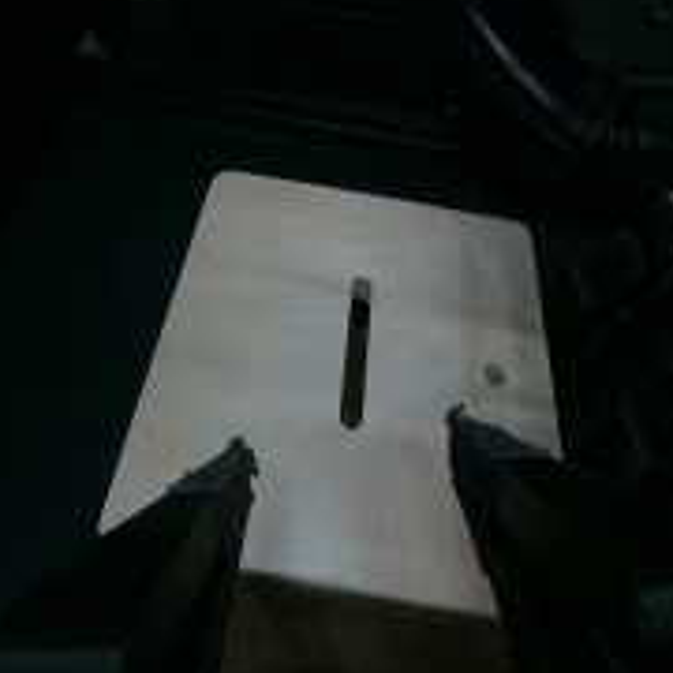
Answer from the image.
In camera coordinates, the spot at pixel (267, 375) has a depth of 21.4 cm.
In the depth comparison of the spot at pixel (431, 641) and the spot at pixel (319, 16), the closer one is the spot at pixel (431, 641).
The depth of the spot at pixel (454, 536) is 18.5 cm.
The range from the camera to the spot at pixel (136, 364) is 34.6 cm.
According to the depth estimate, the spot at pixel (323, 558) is 17.9 cm from the camera.
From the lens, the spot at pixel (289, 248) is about 25.2 cm away.
